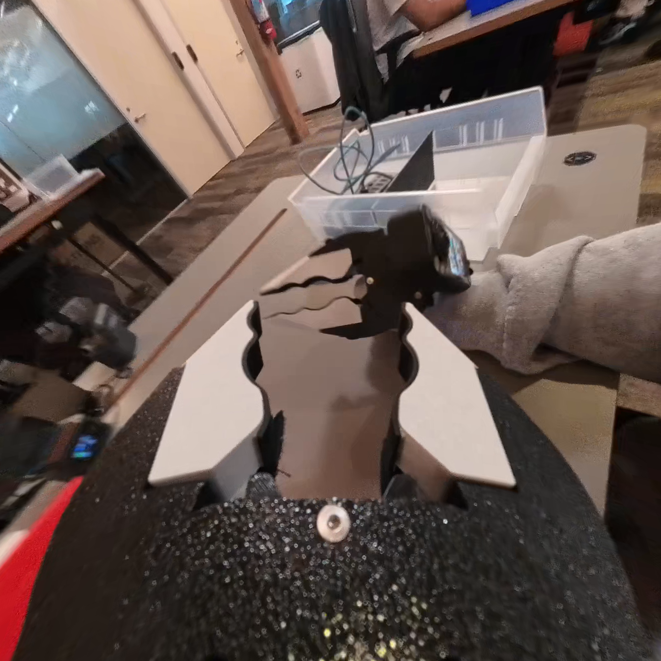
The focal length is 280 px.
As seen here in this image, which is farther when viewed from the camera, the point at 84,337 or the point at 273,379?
the point at 84,337

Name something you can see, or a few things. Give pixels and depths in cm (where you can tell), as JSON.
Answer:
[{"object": "green braided cable", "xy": [357, 154]}, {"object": "grey sleeve", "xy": [572, 296], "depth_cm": 21.5}, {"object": "grey table", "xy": [221, 272], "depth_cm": 59.2}, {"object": "black divider", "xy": [415, 164], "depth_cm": 41.3}, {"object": "dark hub-like block", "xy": [376, 182], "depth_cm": 50.6}, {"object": "white board", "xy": [586, 168], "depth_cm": 37.0}]

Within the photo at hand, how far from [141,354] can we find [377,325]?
1.584ft

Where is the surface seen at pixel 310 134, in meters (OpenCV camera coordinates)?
(-0.246, -2.393, 3.391)

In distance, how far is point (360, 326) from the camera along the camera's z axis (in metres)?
0.25

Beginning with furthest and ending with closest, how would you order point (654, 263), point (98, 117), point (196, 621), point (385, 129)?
1. point (98, 117)
2. point (385, 129)
3. point (654, 263)
4. point (196, 621)

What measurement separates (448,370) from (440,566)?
56mm

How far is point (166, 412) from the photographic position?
74 mm

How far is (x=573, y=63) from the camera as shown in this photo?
2007mm

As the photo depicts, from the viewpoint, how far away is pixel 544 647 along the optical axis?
0.123 feet

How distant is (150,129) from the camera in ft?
10.72

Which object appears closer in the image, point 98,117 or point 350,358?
point 350,358

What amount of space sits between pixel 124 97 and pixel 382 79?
10.097ft

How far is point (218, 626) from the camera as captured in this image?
0.04 meters

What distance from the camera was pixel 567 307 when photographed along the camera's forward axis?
0.22 meters

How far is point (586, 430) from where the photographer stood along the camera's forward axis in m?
0.21

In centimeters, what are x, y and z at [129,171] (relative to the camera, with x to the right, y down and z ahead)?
(-233.6, -184.4, 321.9)

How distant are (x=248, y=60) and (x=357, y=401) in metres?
5.59
